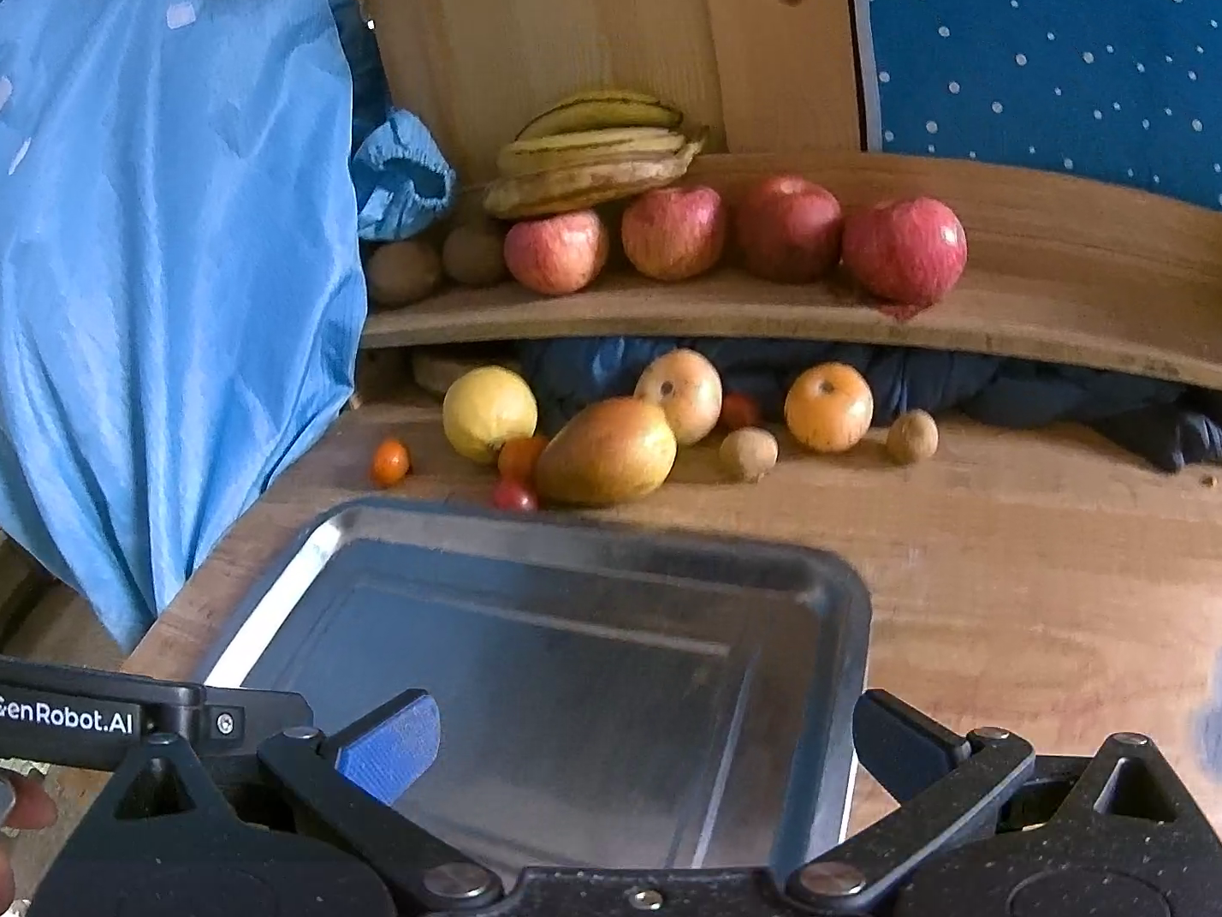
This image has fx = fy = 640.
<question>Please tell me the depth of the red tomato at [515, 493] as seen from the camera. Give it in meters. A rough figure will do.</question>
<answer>About 0.32 meters.</answer>
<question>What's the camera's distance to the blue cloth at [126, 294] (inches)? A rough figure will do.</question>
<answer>About 11 inches.</answer>
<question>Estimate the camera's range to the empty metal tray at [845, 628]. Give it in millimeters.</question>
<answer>About 236 millimeters.</answer>
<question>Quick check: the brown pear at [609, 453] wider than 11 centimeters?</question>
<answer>Nope.</answer>
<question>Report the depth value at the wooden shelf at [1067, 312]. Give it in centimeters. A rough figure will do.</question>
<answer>About 29 centimeters.</answer>
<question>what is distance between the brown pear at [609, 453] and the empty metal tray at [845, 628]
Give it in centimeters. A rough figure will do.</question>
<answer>About 14 centimeters.</answer>
